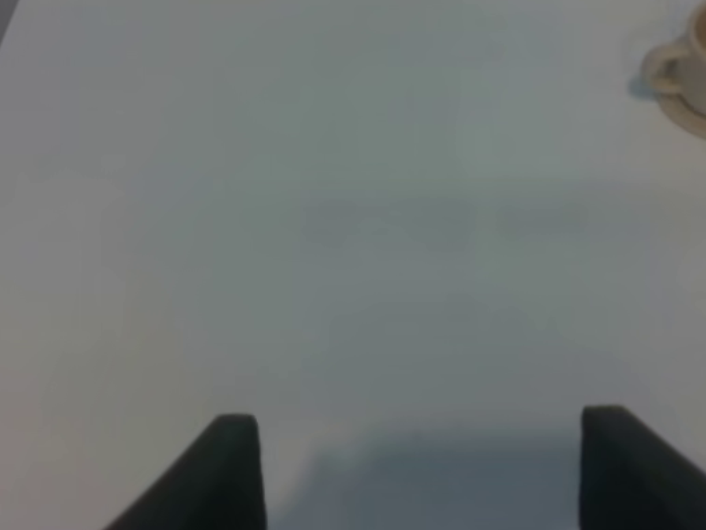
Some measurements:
how much distance between gripper fingers and the tan disc
[a] 141.5 centimeters
[b] 30.6 centimeters
[c] 14.2 centimeters
[d] 65.8 centimeters
b
